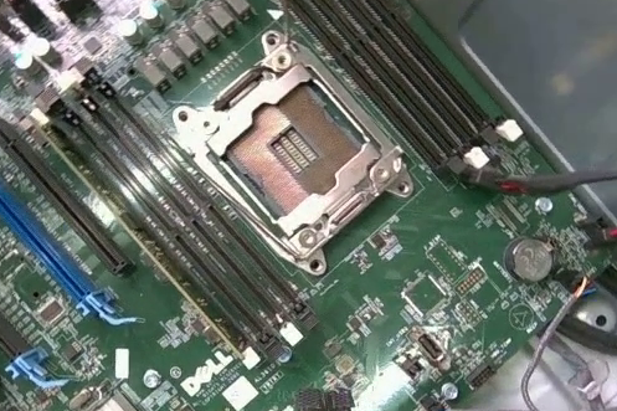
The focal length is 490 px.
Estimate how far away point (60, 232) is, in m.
0.229
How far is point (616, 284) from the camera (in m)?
0.254
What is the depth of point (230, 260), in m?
0.228
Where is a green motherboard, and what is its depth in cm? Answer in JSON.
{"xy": [416, 307], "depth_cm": 23.6}
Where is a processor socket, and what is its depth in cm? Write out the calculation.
Position in the image: (297, 158)
Opposite edges: (231, 83), (352, 219)
Size in pixels = sqrt((352 - 231)**2 + (219 - 83)**2) = 182 px
True size ~ 8.5 cm
Depth = focal length * true size / size in pixels = 490 * 8.5 / 182 = 22.9 cm
